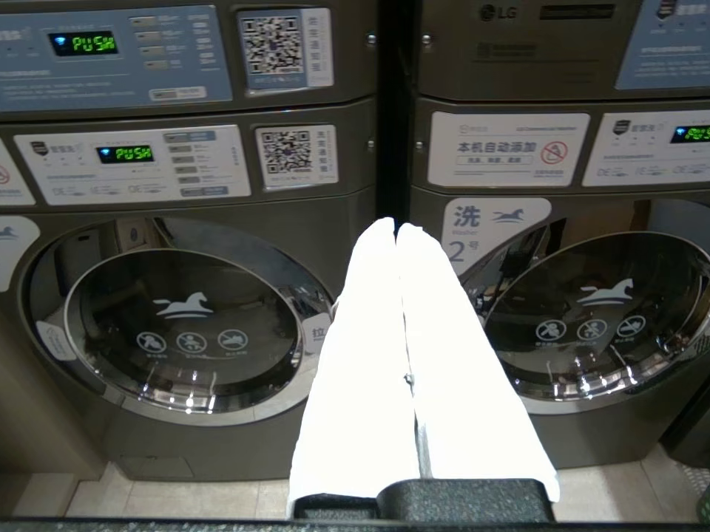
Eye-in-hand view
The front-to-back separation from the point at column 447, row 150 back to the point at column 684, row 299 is two hundred twenty-four millimetres.
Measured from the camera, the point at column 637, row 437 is one thousand one hundred seventy-one millimetres away.
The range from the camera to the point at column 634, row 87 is five hundred eighty millimetres.
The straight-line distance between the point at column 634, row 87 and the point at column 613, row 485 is one thousand sixty-four millimetres.
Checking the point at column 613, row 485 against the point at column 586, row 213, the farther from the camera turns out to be the point at column 613, row 485.
